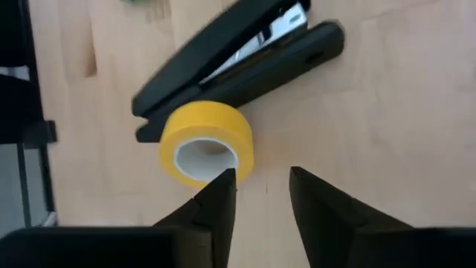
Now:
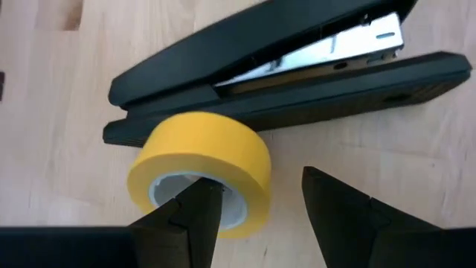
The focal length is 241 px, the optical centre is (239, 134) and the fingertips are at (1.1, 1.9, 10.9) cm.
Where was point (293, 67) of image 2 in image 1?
[244, 57]
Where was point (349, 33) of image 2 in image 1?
[273, 23]
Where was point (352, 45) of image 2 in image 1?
[277, 31]
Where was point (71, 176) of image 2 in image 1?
[121, 175]
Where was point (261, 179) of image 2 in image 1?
[244, 137]
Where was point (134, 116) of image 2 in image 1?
[152, 118]
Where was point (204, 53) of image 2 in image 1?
[186, 65]
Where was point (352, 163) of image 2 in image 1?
[307, 110]
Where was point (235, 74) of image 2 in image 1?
[209, 72]
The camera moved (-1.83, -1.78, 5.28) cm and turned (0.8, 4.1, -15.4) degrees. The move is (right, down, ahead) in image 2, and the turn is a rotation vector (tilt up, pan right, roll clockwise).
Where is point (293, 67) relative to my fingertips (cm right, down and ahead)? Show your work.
Match in image 1: (244, 57)
Lens distortion: small
With the camera's turn undone = (244, 57) rotated by (-0.8, -4.1, 15.4) degrees = (247, 63)
Parallax in x = 247 - 293 = -46 px
Pixels from centre = 247 - 239 = 8 px
Depth = (focal length * move right - pixels from centre * move ahead) / parallax = (241 * (-1.83) - 8 * 5.28) / (-46) = (-441.03 - 42.24) / (-46) = -483.27 / (-46) = 10.5 cm
Right of the camera = (x - centre x) * depth / focal length = (293 - 239) * 10.5 / 241 = 2.4 cm
Down from the camera = (y - centre y) * depth / focal length = (67 - 134) * 10.5 / 241 = -2.9 cm
From the fingertips = (right, down, depth) - fingertips = (2.4, -2.9, 10.5) - (1.1, 1.9, 10.9) = (1.3, -4.8, -0.4) cm
Between the fingers? no
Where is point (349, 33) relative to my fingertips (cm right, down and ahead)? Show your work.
Match in image 1: (273, 23)
Lens distortion: small
With the camera's turn undone = (273, 23) rotated by (-0.8, -4.1, 15.4) degrees = (283, 39)
Parallax in x = 283 - 349 = -66 px
Pixels from centre = 283 - 239 = 44 px
Depth = (focal length * move right - pixels from centre * move ahead) / parallax = (241 * (-1.83) - 44 * 5.28) / (-66) = (-441.03 - 232.32) / (-66) = -673.35 / (-66) = 10.2 cm
Right of the camera = (x - centre x) * depth / focal length = (349 - 239) * 10.2 / 241 = 4.7 cm
Down from the camera = (y - centre y) * depth / focal length = (33 - 134) * 10.2 / 241 = -4.3 cm
From the fingertips = (right, down, depth) - fingertips = (4.7, -4.3, 10.2) - (1.1, 1.9, 10.9) = (3.6, -6.2, -0.7) cm
Between the fingers? no
